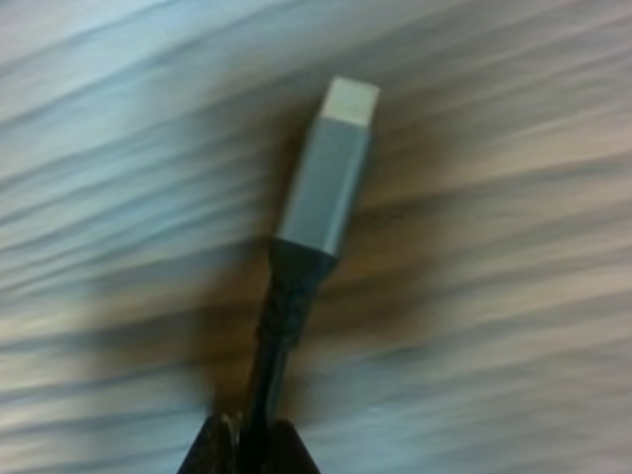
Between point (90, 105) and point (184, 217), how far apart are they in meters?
0.02

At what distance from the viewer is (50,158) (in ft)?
0.27

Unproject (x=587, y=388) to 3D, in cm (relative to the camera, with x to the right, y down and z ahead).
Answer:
(5.1, 2.9, 10.3)

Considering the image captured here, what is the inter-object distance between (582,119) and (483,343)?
4.2cm

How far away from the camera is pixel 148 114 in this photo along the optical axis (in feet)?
0.27

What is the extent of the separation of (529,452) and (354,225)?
5.9cm

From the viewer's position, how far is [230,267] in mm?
91

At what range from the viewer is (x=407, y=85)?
3.43 inches

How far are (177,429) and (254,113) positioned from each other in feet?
0.20

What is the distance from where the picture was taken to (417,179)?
0.09m

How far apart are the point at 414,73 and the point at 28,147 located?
0.07 m

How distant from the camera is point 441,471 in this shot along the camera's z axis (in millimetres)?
105

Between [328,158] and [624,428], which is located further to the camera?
[624,428]

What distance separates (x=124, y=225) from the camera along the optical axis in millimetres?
87

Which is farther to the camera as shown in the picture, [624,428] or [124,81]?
[624,428]

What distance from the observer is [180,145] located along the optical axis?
0.09 meters

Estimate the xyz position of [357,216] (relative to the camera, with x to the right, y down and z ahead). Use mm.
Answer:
(7, -4, 91)

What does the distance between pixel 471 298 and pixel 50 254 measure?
0.07 metres

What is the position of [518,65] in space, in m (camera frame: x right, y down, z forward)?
(0.032, -0.028, 0.088)

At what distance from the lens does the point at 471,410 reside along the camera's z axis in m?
0.10
